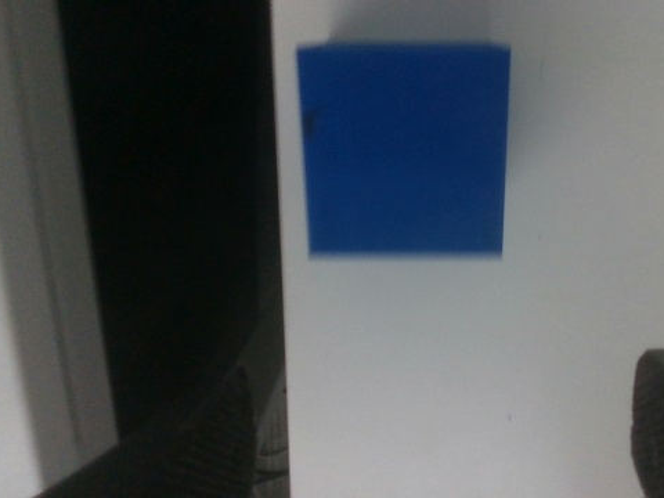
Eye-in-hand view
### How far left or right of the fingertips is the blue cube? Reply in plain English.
That's 0.4 inches left.

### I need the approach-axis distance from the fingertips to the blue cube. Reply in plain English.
1.9 inches along the approach axis.

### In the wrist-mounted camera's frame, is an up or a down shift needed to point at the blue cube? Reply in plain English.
Needs to go up.

